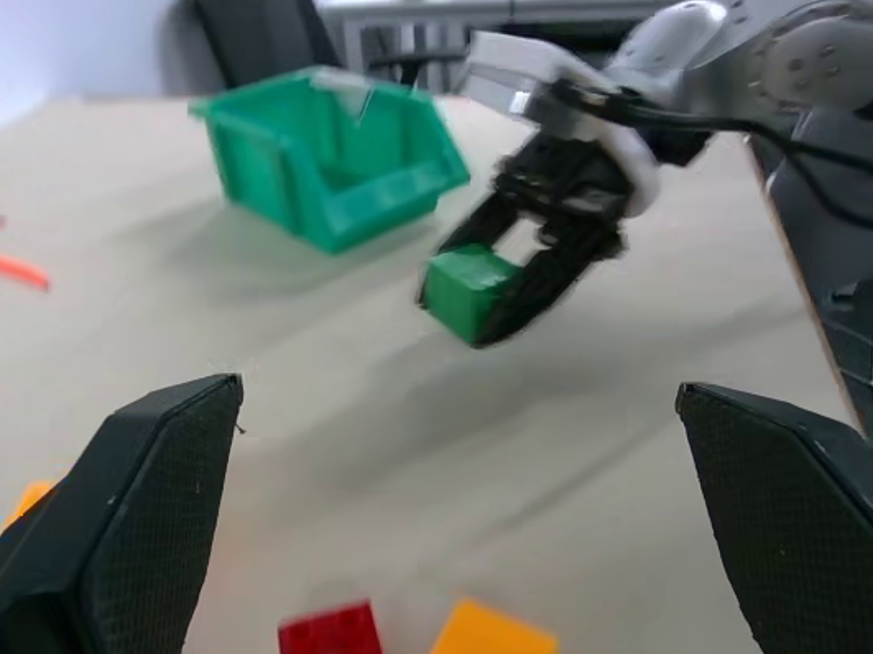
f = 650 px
Pick the farther one: the teal bin at (327,151) or the green block at (471,290). Answer: The teal bin, it's more distant.
Let's figure out how wide the teal bin at (327,151) is. Answer: 184 millimetres wide.
